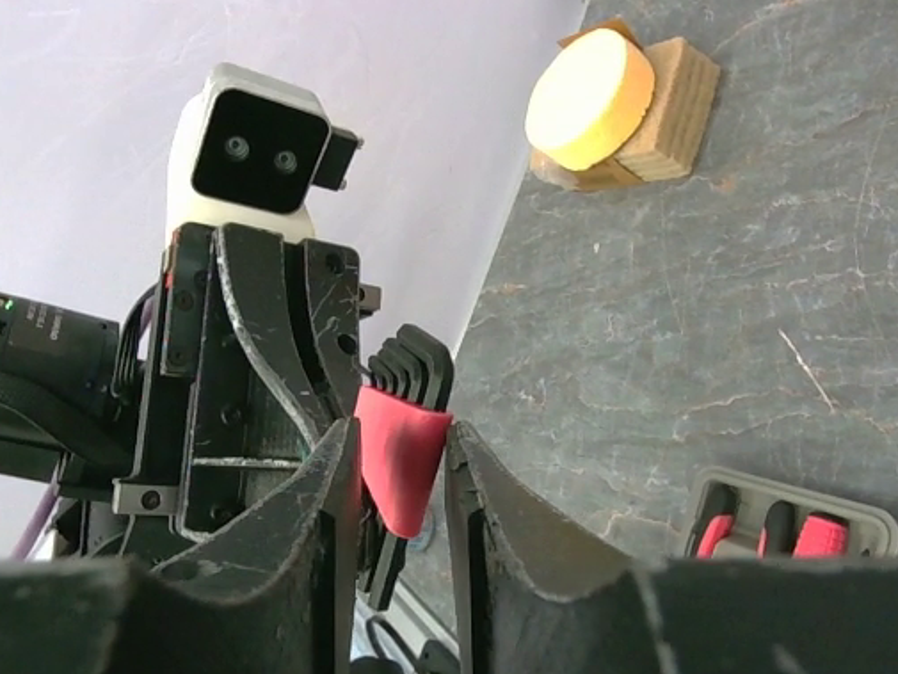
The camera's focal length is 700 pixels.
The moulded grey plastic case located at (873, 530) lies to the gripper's right.
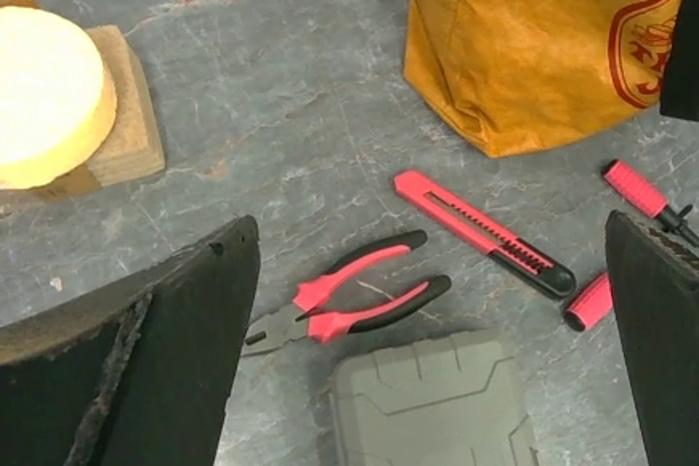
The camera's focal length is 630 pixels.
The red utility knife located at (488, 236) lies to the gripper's right.
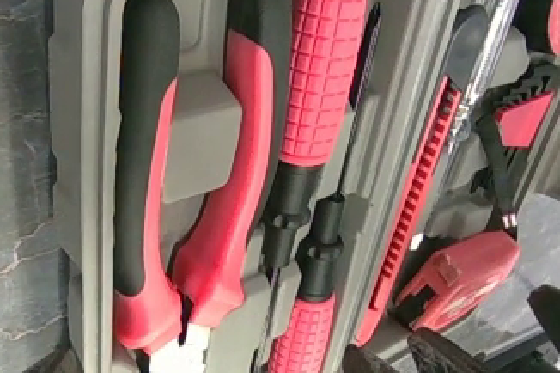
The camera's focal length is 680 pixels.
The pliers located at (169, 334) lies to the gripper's left.
